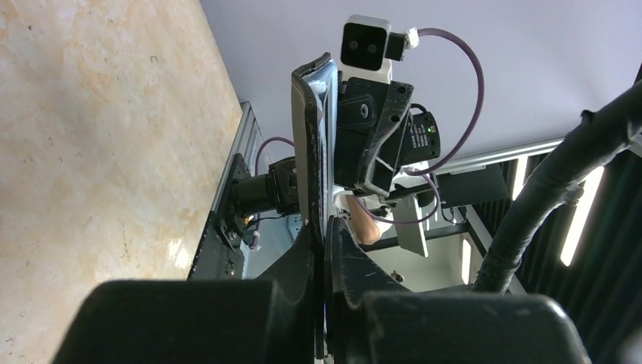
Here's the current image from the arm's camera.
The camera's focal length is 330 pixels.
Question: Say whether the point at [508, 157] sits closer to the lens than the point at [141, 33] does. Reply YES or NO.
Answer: NO

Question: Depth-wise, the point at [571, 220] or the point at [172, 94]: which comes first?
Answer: point at [172, 94]

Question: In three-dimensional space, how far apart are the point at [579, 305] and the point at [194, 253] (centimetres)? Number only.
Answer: 396.0

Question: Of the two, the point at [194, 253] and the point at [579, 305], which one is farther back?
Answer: point at [579, 305]

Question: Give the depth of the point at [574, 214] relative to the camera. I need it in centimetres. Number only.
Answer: 302.4

